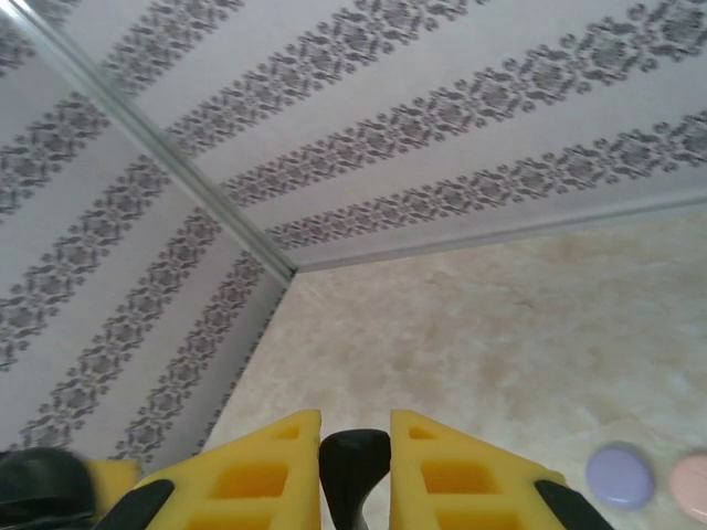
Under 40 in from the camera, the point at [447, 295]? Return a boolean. True
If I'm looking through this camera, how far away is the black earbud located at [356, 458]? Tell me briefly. 3.5 in, roughly.
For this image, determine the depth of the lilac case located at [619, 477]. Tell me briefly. Its depth is about 14.1 in.
